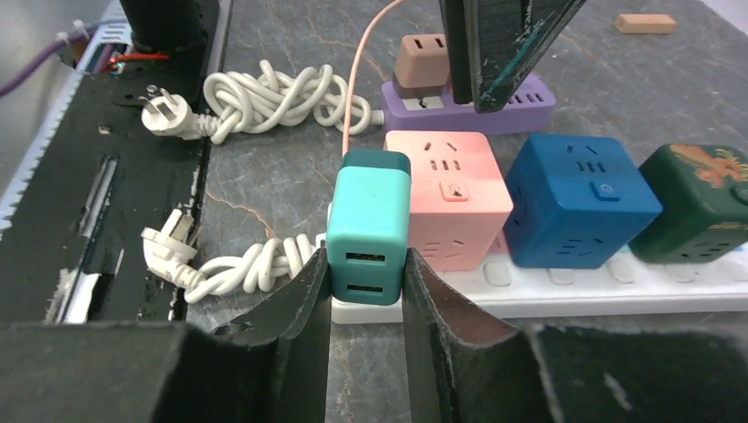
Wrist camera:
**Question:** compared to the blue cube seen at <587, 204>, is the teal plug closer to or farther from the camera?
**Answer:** closer

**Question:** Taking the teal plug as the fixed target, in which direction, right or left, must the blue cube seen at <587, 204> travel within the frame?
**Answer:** left

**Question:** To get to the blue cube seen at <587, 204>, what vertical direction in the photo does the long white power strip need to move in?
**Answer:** up

